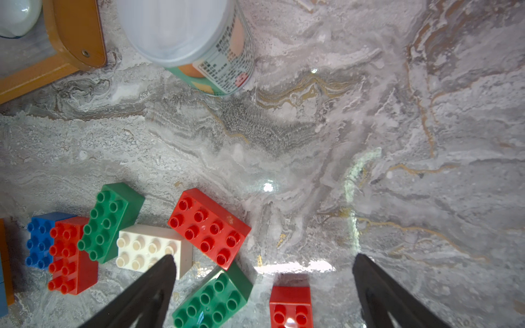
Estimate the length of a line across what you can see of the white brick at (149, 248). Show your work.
True size ≈ 6.7 cm
Opposite edges: (116, 242), (192, 257)
Size in the image = √((192 − 116)² + (257 − 242)²) = 77 px
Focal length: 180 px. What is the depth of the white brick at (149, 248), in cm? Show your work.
Depth = focal length × true size / size in the image = 180 × 6.7 / 77 = 15.7 cm
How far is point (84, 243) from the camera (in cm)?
16.9
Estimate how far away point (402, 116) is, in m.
0.14
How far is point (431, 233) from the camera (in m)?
0.14
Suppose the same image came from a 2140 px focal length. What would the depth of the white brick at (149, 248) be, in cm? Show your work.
Depth = focal length × true size / size in the image = 2140 × 6.7 / 77 = 186.2 cm
